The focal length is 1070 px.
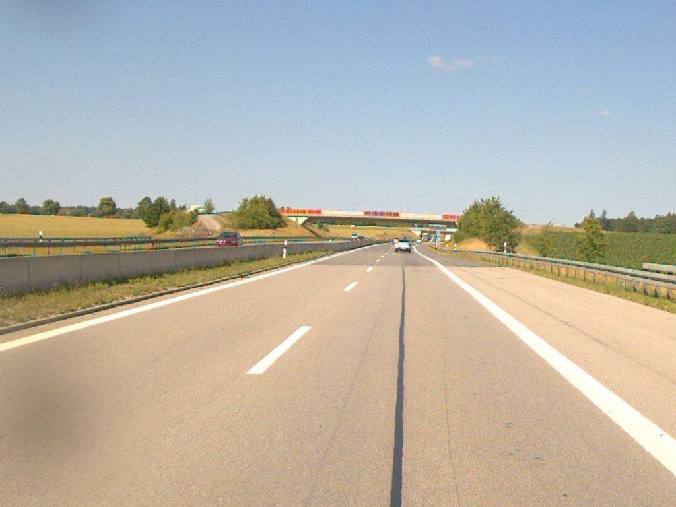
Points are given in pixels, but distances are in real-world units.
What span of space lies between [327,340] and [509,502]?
9.66 meters

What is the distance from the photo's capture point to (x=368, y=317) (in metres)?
19.4

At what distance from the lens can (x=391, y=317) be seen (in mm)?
19510

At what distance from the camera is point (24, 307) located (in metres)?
19.5

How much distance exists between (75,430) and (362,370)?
14.4 ft

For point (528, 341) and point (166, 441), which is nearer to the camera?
point (166, 441)

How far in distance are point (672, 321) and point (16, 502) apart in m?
15.4

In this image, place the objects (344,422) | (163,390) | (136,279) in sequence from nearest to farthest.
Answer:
(344,422), (163,390), (136,279)

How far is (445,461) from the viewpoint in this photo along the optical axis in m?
7.30

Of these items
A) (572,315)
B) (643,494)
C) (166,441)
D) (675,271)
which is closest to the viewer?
(643,494)

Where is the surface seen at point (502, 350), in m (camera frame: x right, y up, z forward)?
(2.22, -1.25, 14.23)

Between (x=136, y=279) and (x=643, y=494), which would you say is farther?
(x=136, y=279)

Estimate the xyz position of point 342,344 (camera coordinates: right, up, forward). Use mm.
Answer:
(71, -1220, 15133)

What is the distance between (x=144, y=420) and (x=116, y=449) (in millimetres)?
1083

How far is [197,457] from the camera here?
7491mm

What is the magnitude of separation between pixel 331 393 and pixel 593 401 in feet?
8.21

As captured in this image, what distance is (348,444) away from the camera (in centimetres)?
790

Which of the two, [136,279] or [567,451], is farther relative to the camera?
[136,279]

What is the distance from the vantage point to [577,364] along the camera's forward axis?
41.8ft

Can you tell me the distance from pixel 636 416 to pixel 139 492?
452cm

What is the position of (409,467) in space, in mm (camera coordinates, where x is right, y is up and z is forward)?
(472, -1343, 7033)

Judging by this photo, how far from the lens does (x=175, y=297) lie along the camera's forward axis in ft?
83.4

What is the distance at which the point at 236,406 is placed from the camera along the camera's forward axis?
31.3ft
